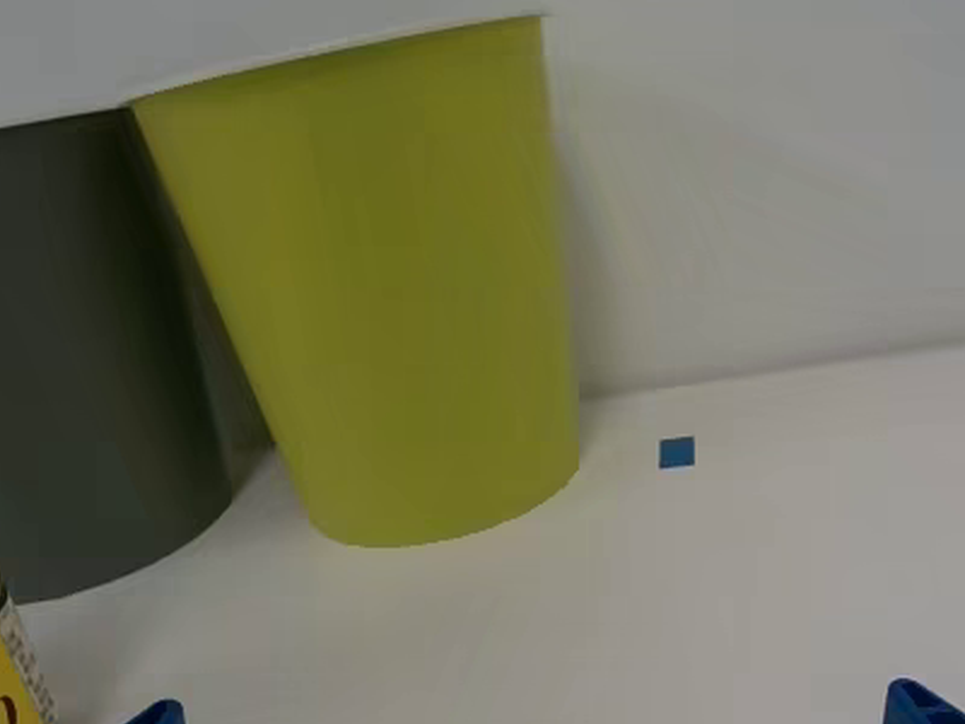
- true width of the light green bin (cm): 16.6
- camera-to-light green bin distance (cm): 41.2
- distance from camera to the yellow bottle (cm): 32.3
